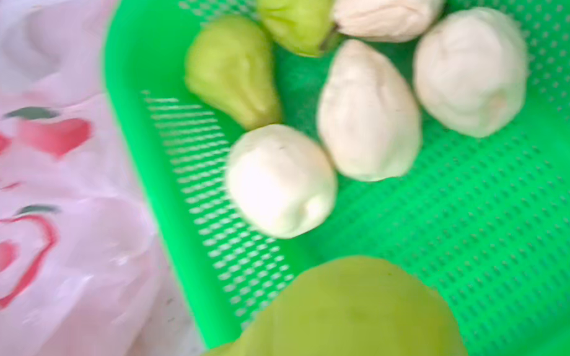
Of the spot at (353, 314) and the spot at (414, 3), the one nearer the lens is the spot at (353, 314).
The z-distance from the camera to the spot at (251, 148) is 10.9 inches.
In terms of distance to the camera, between the spot at (172, 258) and the spot at (187, 334) the larger belongs to the spot at (187, 334).
The segment joining the spot at (414, 3) and the spot at (187, 334) has a length of 11.5 inches.
The depth of the spot at (4, 1) exceeds that of the spot at (403, 130) by 8.0 inches.
Measured point to point, the spot at (353, 314) and the spot at (251, 148) are 7.9 inches apart.
